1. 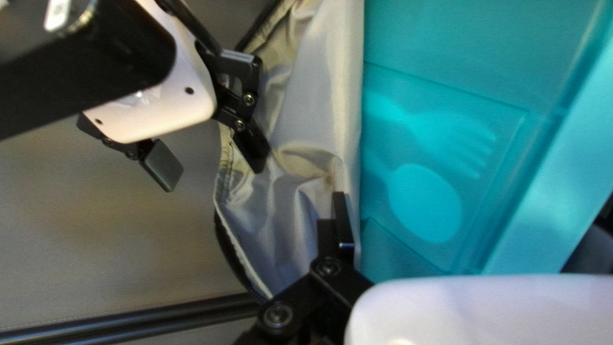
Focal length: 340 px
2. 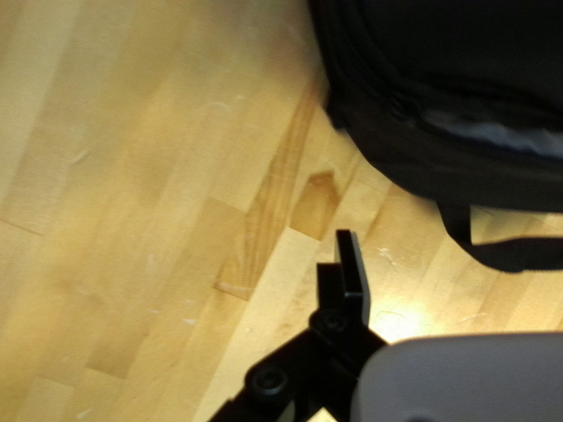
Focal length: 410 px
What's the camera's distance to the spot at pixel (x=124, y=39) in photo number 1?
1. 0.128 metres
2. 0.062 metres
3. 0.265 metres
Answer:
1
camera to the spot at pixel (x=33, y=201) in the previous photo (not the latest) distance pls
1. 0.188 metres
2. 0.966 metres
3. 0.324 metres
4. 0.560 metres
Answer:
4
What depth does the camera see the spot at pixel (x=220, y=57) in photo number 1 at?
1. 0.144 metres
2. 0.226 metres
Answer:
2
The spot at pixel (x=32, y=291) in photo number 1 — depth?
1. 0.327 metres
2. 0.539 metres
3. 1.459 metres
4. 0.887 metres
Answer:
2
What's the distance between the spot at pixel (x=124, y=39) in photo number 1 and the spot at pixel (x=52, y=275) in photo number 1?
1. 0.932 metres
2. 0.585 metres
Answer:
2
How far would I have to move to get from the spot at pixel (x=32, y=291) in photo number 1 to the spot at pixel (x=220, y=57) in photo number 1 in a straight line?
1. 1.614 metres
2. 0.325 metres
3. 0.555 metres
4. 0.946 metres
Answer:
3
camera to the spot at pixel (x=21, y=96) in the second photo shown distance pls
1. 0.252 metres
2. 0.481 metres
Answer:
1
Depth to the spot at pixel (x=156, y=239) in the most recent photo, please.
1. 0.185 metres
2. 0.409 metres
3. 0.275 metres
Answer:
3
